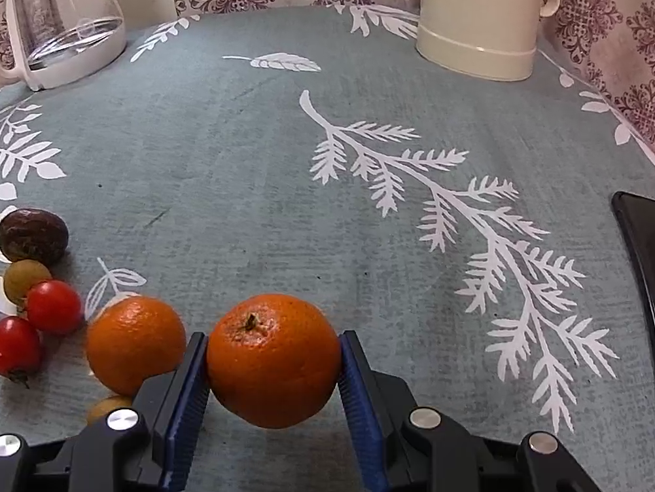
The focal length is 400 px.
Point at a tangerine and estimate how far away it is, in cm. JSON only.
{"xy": [271, 356], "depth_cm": 10.0}
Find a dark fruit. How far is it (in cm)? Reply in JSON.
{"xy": [28, 234], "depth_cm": 18.3}
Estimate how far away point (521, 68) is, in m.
0.303
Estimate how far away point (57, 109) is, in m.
0.357
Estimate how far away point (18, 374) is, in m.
0.146
